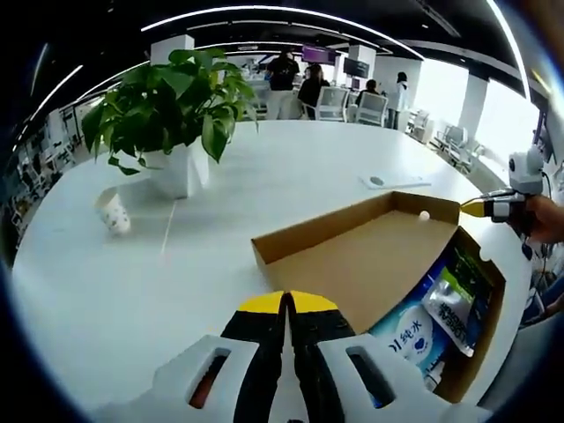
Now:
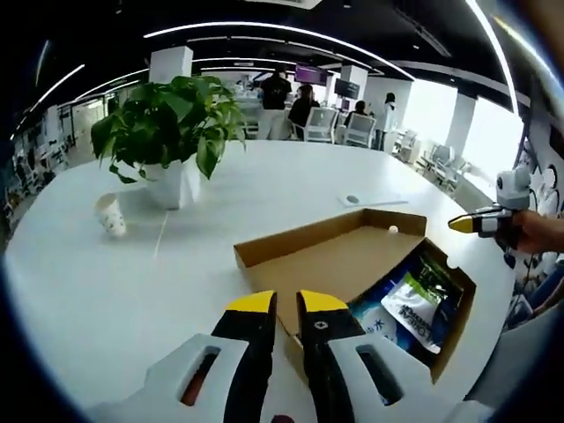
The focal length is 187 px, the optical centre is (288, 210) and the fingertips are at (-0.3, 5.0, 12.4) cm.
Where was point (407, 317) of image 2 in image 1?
[446, 318]
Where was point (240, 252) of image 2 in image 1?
[258, 247]
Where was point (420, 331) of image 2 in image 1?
[456, 333]
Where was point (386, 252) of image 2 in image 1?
[420, 242]
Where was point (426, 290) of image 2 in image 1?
[462, 286]
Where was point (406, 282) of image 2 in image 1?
[444, 277]
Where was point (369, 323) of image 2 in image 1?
[406, 325]
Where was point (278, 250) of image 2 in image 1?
[303, 242]
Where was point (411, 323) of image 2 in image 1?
[449, 324]
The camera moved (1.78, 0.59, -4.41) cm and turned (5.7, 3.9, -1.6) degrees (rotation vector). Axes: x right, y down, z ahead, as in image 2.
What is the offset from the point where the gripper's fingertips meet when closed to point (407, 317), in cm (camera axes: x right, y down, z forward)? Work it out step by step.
In image 1: (446, 318)
Lens distortion: too large to triangulate
Depth by eye ~ 17.2 cm
Right of the camera ~ 15.1 cm
Down from the camera ~ 13.6 cm
Offset = (right, down, depth) - fingertips = (15.1, 13.6, 17.2) - (-0.3, 5.0, 12.4) = (15.4, 8.6, 4.8) cm
Is that point where the fingertips would close? no
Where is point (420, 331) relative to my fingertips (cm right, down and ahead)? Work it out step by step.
In image 1: (456, 333)
Lens distortion: too large to triangulate
Depth by eye ~ 15.1 cm
Right of the camera ~ 16.4 cm
Down from the camera ~ 15.1 cm
Offset = (right, down, depth) - fingertips = (16.4, 15.1, 15.1) - (-0.3, 5.0, 12.4) = (16.7, 10.1, 2.7) cm
Is that point where the fingertips would close? no
